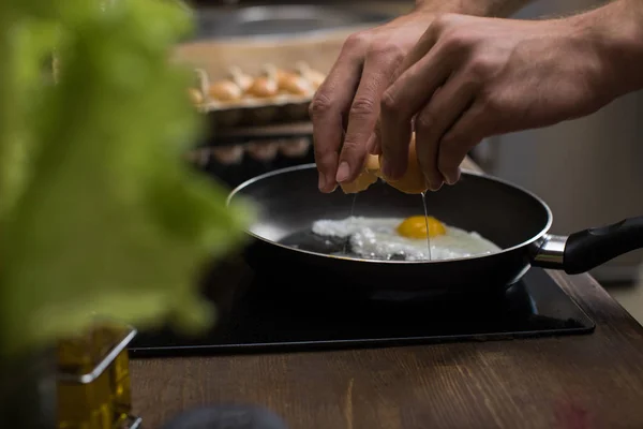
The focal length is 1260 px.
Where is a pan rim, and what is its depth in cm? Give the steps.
Location: (400, 263)
Opposite edges: (226, 205), (548, 227)
Size in the image = √((548 - 226)² + (227 - 205)²) = 323 px
True size ≈ 25.5 cm
Depth = focal length × true size / size in the image = 1260 × 25.5 / 323 = 99.5 cm
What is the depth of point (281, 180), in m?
1.205
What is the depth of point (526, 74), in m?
0.931
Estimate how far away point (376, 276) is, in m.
0.930
